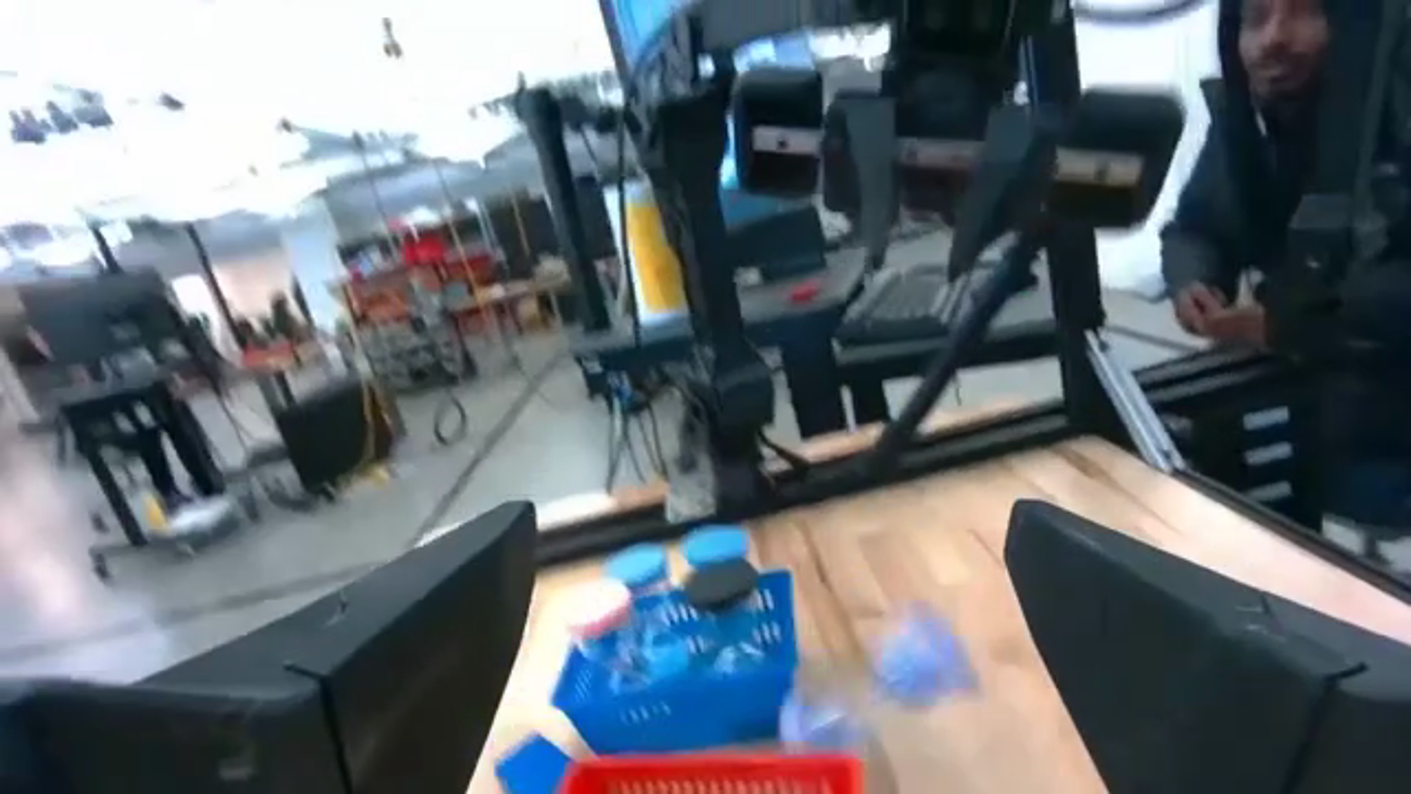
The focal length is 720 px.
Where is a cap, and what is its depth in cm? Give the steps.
Location: (600, 598)
Endpoints: (572, 609), (629, 609)
Span in the image = 629 - 572 = 57 px
True span ≈ 3.6 cm
Distance = focal length · true span / span in the image = 720 · 3.6 / 57 = 45.5 cm
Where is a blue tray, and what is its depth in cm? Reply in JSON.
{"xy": [708, 709], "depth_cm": 42.5}
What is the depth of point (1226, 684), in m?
0.067
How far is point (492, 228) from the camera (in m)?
5.205
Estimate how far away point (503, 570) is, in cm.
9.1
